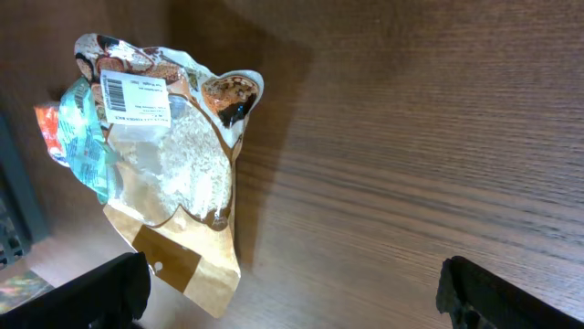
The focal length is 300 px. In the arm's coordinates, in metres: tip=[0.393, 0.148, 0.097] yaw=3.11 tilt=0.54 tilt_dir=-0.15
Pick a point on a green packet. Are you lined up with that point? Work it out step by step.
Green packet: pixel (89, 155)
Going straight down, the gripper lands at: (378, 168)
Gap right in the image ≈ -0.272 m
Gap up in the image ≈ -0.032 m (measured in the arm's xy plane; from this camera angle, the point appears above the landing spot)
Image right, in the arm's axes = (cos(yaw), sin(yaw)) = (cos(3.11), sin(3.11)) = (-1.000, 0.032)
Image up, in the arm's axes = (-sin(yaw), cos(yaw)) = (-0.032, -1.000)
Move = gap right × image right + gap up × image up = -0.272 × (-1.000, 0.032) + (-0.032) × (-0.032, -1.000) = (0.273, 0.023) m
New position = tip + move = (0.393, 0.148) + (0.273, 0.023) = (0.666, 0.171) m
Distance to move = √(0.273² + 0.023²) = 0.274 m
Lined up (within 0.02 m)? 0.274 ≥ 0.02, so no
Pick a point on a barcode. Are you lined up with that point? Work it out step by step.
Barcode: pixel (114, 90)
Going straight down, the gripper lands at: (378, 168)
Gap right in the image ≈ -0.183 m
Gap up in the image ≈ 0.039 m
Image right, in the arm's axes = (cos(yaw), sin(yaw)) = (cos(3.11), sin(3.11)) = (-1.000, 0.032)
Image up, in the arm's axes = (-sin(yaw), cos(yaw)) = (-0.032, -1.000)
Move = gap right × image right + gap up × image up = -0.183 × (-1.000, 0.032) + 0.039 × (-0.032, -1.000) = (0.182, -0.045) m
New position = tip + move = (0.393, 0.148) + (0.182, -0.045) = (0.575, 0.103) m
Distance to move = √(0.182² + (-0.045)²) = 0.187 m
Lined up (within 0.02 m)? 0.187 ≥ 0.02, so no
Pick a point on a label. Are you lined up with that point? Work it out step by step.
Label: pixel (134, 92)
Going straight down, the gripper lands at: (378, 168)
Gap right in the image ≈ -0.168 m
Gap up in the image ≈ 0.038 m
Image right, in the arm's axes = (cos(yaw), sin(yaw)) = (cos(3.11), sin(3.11)) = (-1.000, 0.032)
Image up, in the arm's axes = (-sin(yaw), cos(yaw)) = (-0.032, -1.000)
Move = gap right × image right + gap up × image up = -0.168 × (-1.000, 0.032) + 0.038 × (-0.032, -1.000) = (0.167, -0.043) m
New position = tip + move = (0.393, 0.148) + (0.167, -0.043) = (0.560, 0.105) m
Distance to move = √(0.167² + (-0.043)²) = 0.172 m
Lined up (within 0.02 m)? 0.172 ≥ 0.02, so no
